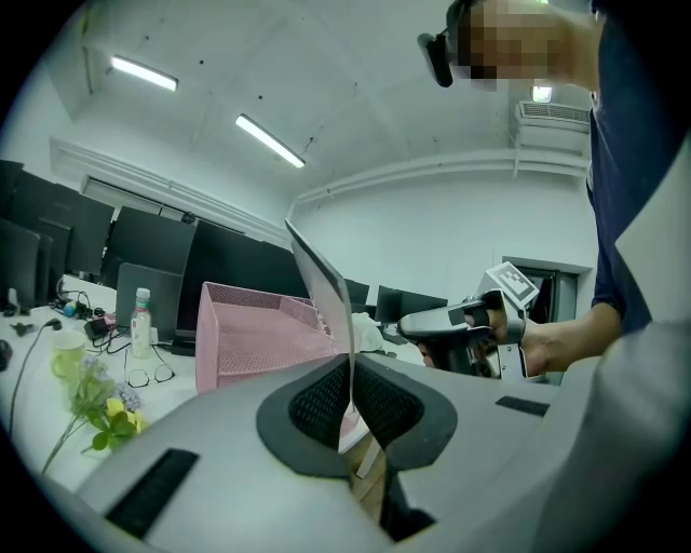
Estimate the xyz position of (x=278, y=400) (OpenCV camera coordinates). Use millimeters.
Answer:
(-28, 52, 56)

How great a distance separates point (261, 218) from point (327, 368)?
3495mm

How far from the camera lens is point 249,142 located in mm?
2057

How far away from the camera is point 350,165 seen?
269.8cm

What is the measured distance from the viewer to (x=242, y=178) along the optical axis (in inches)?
98.68

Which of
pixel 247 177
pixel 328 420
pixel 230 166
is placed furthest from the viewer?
pixel 247 177

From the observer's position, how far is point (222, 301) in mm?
355

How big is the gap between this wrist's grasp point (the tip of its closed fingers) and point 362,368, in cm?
2.2

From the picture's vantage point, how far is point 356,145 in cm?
221.7

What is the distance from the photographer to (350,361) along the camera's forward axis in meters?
0.095

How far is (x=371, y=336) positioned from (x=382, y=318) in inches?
16.32

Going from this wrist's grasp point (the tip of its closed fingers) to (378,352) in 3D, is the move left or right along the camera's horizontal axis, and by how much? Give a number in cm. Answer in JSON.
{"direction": "right", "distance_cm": 17.6}

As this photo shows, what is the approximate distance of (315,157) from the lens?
2566mm

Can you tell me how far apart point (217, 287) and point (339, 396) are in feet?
1.347

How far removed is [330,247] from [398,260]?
51.01 inches

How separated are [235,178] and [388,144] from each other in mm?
2717

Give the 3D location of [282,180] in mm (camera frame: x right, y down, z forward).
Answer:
(-1363, -2045, 3083)

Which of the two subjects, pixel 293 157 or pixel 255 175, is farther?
pixel 255 175

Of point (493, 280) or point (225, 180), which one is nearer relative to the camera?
point (493, 280)

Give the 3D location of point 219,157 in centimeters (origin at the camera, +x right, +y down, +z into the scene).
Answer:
(-223.1, -210.6, 206.6)

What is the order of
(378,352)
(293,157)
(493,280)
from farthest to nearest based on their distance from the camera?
(293,157), (378,352), (493,280)

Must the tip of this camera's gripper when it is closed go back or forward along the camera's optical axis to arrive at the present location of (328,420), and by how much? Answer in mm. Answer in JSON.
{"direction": "back", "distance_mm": 36}

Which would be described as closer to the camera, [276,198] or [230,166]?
[230,166]

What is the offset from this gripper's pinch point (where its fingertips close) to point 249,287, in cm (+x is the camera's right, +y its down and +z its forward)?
(-31.2, -1.5, 36.3)

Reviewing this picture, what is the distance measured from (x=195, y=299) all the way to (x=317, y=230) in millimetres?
3056

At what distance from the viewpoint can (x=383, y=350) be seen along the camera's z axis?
2.925 ft

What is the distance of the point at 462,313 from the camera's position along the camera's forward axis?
6.42 inches
